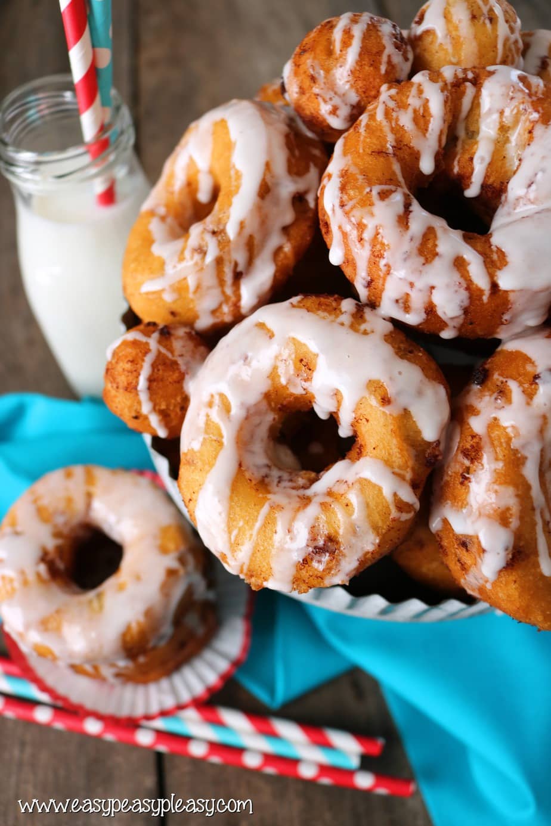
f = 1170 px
Which is closer to where the photo was taken from, the paper straw located at column 287, row 730 or the glazed donut located at column 272, row 479?
Options: the glazed donut | the paper straw
Answer:
the glazed donut
How much is the width of the glazed donut located at column 272, row 479?
Options: 0.04m | 0.02m | 0.08m
Answer:
0.08m
